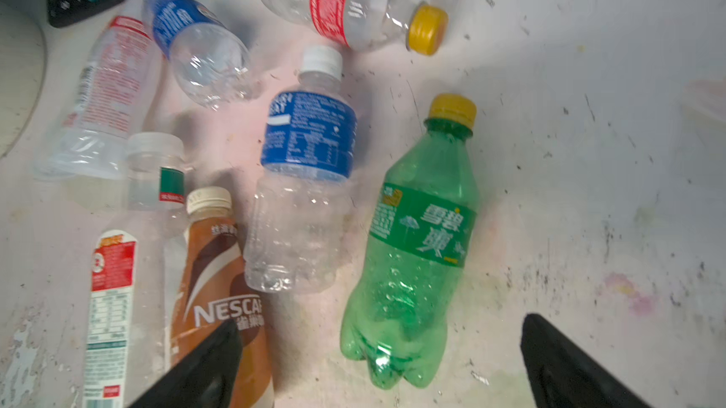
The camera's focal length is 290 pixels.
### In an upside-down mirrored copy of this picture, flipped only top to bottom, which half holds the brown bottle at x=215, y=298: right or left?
left

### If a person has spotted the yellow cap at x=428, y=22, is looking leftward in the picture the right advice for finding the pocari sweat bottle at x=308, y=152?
yes

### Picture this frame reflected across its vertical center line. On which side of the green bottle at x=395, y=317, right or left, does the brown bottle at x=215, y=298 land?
right

